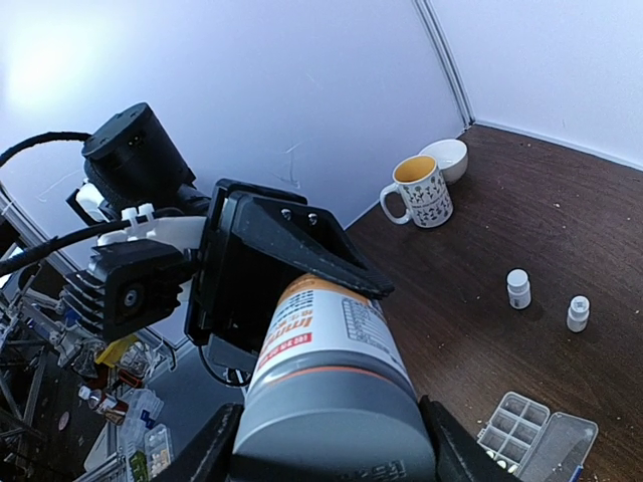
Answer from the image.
camera range to the surface at (80, 247): 594 mm.
the surface at (55, 333) vs the surface at (579, 130) farther: The surface at (55, 333).
the surface at (154, 44)/the surface at (295, 238) closer to camera: The surface at (295, 238).
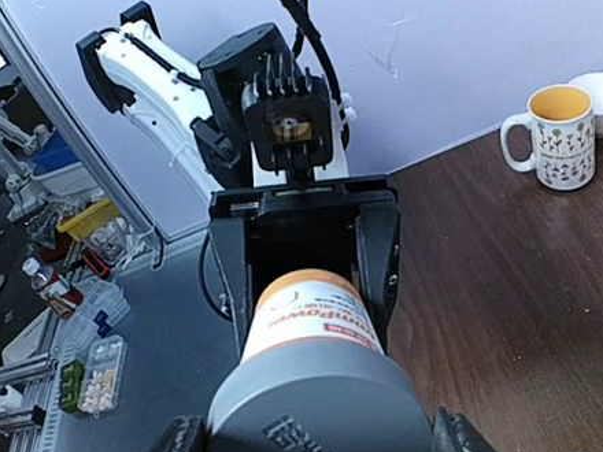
camera range to the surface at (211, 55): 289 mm.
the surface at (417, 330) vs the surface at (173, 274) farther: The surface at (173, 274).
the surface at (520, 186)/the surface at (152, 167) closer to camera: The surface at (520, 186).
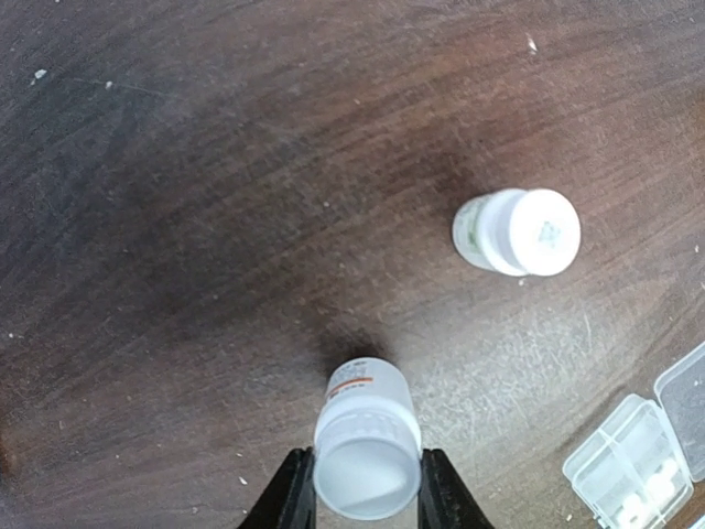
camera range to the surface at (108, 294): 142 mm.
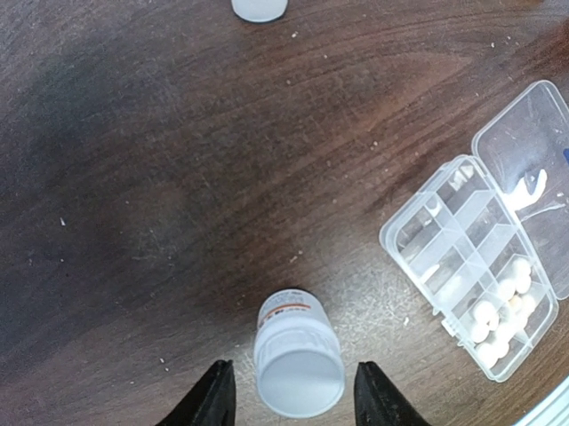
camera range to the surface at (493, 155): 144 mm.
